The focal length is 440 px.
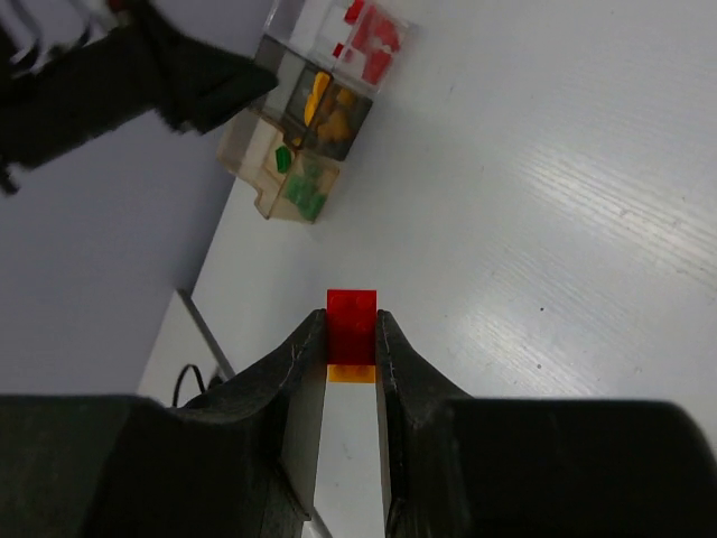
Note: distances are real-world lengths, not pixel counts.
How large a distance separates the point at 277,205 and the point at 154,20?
0.206 meters

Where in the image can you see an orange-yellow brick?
[352, 373]

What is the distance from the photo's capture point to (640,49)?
0.293 metres

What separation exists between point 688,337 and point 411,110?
0.296 metres

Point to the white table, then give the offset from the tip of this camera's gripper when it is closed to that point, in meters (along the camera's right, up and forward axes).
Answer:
[560,224], offset (0.145, 0.049, 0.169)

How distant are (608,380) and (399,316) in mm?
183

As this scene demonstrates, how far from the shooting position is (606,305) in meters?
0.292

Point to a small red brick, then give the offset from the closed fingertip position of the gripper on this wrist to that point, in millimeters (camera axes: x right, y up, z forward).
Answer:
(352, 308), offset (0, 5, -9)

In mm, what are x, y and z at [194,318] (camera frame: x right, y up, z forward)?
(-270, -82, 685)

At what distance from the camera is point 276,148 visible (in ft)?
1.908

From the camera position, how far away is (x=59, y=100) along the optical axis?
0.298m

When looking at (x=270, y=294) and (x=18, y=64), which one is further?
(x=270, y=294)

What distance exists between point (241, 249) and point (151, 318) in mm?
255

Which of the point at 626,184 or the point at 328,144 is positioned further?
the point at 328,144

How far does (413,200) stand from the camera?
41.5cm

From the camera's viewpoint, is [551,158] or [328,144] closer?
[551,158]

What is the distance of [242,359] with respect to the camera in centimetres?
59.1

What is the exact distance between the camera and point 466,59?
388 millimetres

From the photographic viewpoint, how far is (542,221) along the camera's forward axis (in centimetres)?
32.8

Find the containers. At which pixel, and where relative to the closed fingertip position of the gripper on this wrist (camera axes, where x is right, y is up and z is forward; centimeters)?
(260, 168), offset (-13.9, 15.0, 44.2)

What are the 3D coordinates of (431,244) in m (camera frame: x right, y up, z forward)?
(0.058, 0.019, 0.395)
